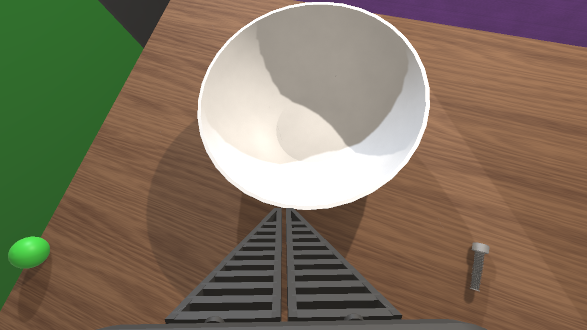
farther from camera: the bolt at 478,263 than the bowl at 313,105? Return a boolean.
false

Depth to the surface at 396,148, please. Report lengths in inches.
Roughly 9.5 in from the viewpoint.

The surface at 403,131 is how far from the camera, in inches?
Approximately 9.6 in.

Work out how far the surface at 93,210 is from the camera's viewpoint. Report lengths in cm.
Its depth is about 31.1 cm.

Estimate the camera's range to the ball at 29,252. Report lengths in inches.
10.9 in.

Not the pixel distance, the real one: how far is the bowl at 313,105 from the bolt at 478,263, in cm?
21.6 cm

